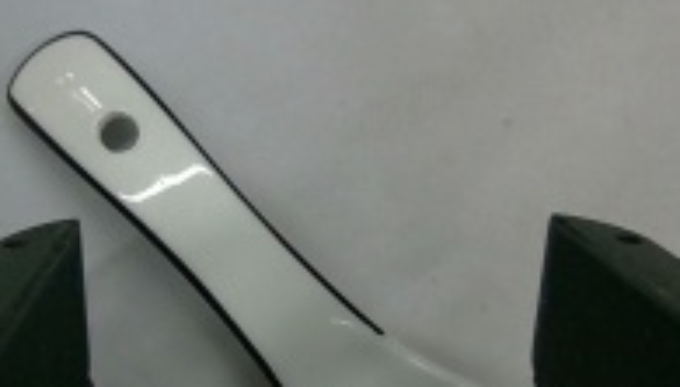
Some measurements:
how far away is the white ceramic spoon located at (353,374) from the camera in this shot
~11.8cm.
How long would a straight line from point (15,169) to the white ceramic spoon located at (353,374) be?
~6.2cm.
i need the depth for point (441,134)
~13.7cm.
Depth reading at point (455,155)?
~13.7cm.
